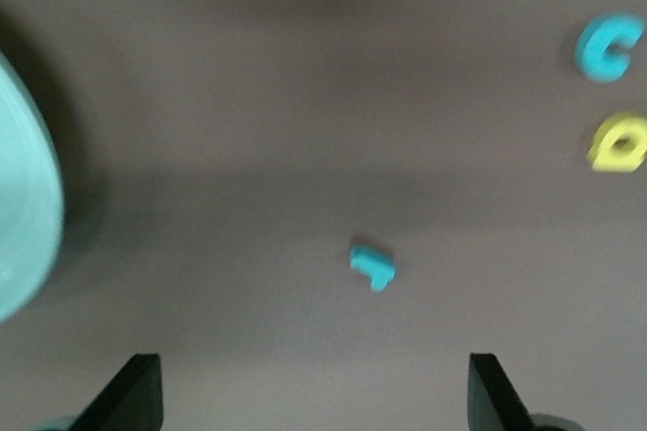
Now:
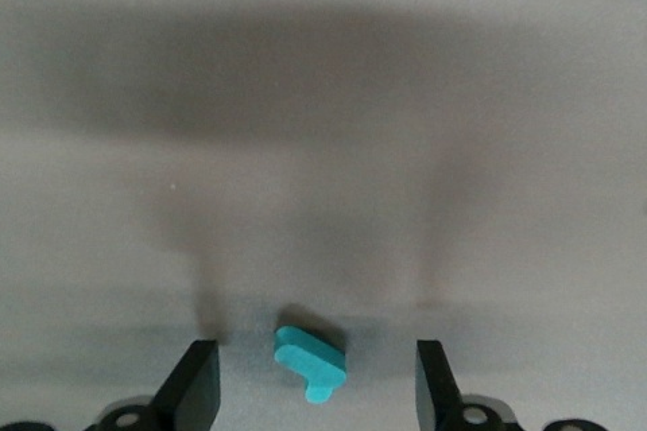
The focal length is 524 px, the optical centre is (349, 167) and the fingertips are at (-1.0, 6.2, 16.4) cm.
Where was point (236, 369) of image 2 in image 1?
[327, 273]
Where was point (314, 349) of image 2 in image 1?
[374, 258]
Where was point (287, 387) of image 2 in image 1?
[359, 281]
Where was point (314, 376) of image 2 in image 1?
[375, 274]
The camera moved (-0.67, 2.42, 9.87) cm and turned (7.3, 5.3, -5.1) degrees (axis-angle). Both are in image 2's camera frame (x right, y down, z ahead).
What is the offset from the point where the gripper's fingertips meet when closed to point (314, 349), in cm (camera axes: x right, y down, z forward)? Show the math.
In image 1: (374, 258)
Lens distortion: small
Without the rotation = (374, 258) rotated by (-7.3, -5.3, 5.1) degrees = (314, 329)
Disparity in y = 329 - 349 = -20 px
Pixels from centre = 329 - 167 = 162 px
Depth = (focal length * move down - pixels from centre * move ahead) / disparity = (524 * 2.42 - 162 * 9.87) / (-20) = (1268.08 - 1598.94) / (-20) = -330.86 / (-20) = 16.5 cm
Right of the camera = (x - centre x) * depth / focal length = (314 - 349) * 16.5 / 524 = -1.1 cm
Down from the camera = (y - centre y) * depth / focal length = (349 - 167) * 16.5 / 524 = 5.7 cm
Offset = (right, down, depth) - fingertips = (-1.1, 5.7, 16.5) - (-1.0, 6.2, 16.4) = (-0.1, -0.5, 0.1) cm
Would the fingertips close on that exact spot? yes
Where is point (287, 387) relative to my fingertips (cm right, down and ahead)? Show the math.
In image 1: (359, 281)
Lens distortion: small
Without the rotation = (359, 281) rotated by (-7.3, -5.3, 5.1) degrees = (296, 352)
Disparity in y = 352 - 387 = -35 px
Pixels from centre = 352 - 167 = 185 px
Depth = (focal length * move down - pixels from centre * move ahead) / disparity = (524 * 2.42 - 185 * 9.87) / (-35) = (1268.08 - 1825.95) / (-35) = -557.87 / (-35) = 15.9 cm
Right of the camera = (x - centre x) * depth / focal length = (287 - 349) * 15.9 / 524 = -1.9 cm
Down from the camera = (y - centre y) * depth / focal length = (387 - 167) * 15.9 / 524 = 6.7 cm
Offset = (right, down, depth) - fingertips = (-1.9, 6.7, 15.9) - (-1.0, 6.2, 16.4) = (-0.9, 0.5, -0.5) cm
Would the fingertips close on that exact spot? yes
